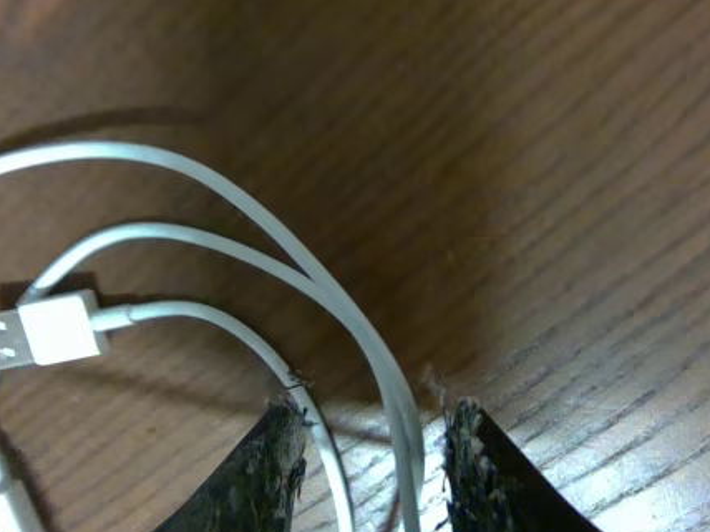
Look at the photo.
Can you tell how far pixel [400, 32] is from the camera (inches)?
3.9 in.

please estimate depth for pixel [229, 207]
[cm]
It's about 10.9 cm away.

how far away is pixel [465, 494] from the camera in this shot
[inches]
Its depth is about 3.8 in.

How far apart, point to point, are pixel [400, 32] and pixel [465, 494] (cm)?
That's roughly 8.6 cm.

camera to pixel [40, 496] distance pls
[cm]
Roughly 12.7 cm.

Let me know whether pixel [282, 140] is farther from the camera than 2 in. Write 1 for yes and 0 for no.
1

